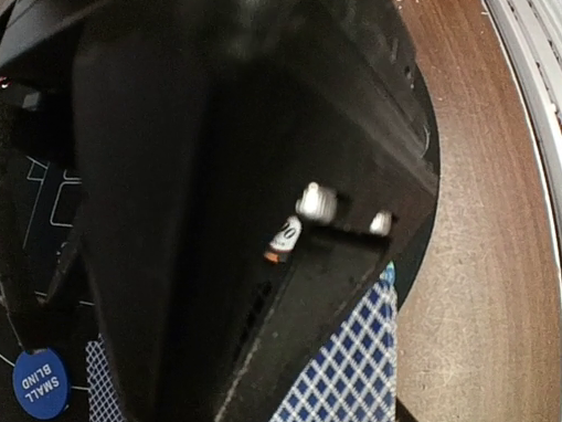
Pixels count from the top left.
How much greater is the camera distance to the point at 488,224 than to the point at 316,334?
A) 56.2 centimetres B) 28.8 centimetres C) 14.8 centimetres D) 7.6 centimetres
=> C
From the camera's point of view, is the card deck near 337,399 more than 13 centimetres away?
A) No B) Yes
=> A
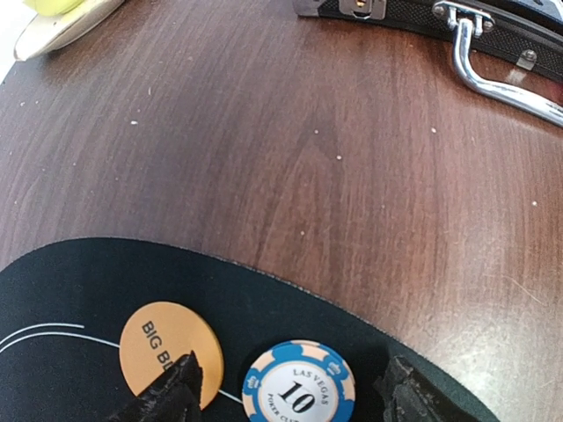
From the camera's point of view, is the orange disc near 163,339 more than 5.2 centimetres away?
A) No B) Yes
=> B
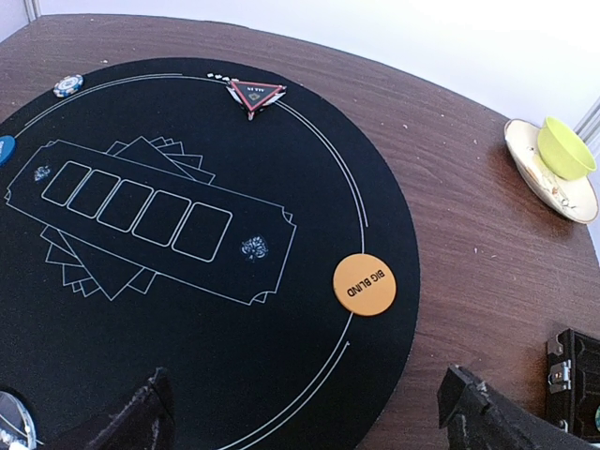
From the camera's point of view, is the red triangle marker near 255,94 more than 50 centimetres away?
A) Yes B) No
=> B
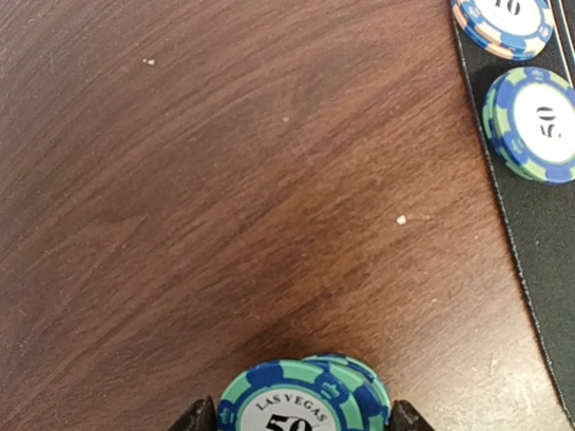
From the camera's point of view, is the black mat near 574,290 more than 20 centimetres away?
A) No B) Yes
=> A
